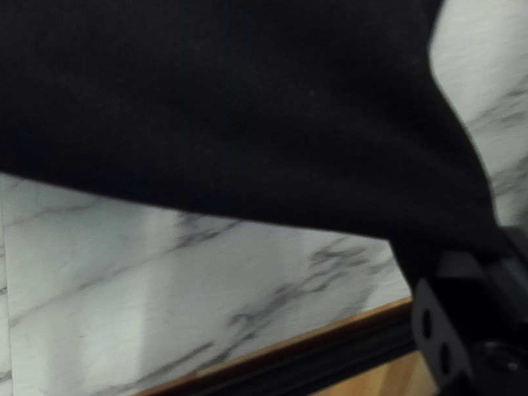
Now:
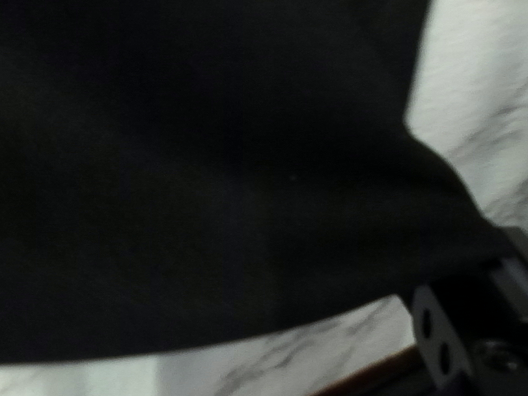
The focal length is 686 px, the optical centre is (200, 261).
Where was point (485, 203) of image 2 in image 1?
[492, 172]
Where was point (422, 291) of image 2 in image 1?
on the gripper
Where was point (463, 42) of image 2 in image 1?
[486, 32]
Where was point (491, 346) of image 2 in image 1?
on the gripper
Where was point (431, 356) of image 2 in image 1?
on the gripper
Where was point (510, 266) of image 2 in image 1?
on the gripper
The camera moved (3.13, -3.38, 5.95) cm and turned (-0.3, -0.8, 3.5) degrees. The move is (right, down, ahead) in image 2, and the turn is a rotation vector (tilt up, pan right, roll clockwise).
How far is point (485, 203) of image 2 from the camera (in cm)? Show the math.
Same point in image 1: (492, 172)
Lens distortion: small
Without the rotation = (492, 172) rotated by (0.3, 0.8, -3.5) degrees = (497, 150)
Parallax in y = 150 - 203 = -53 px
Pixels from centre = 150 - 261 = -111 px
Depth = (focal length * move down - pixels from centre * move ahead) / parallax = (686 * (-3.38) - (-111) * 5.95) / (-53) = (-2318.68 - (-660.45)) / (-53) = -1658.23 / (-53) = 31.3 cm
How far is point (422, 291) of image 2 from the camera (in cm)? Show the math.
Same point in image 1: it moves with the camera, so can't triangulate
Depth ~ 14.6 cm
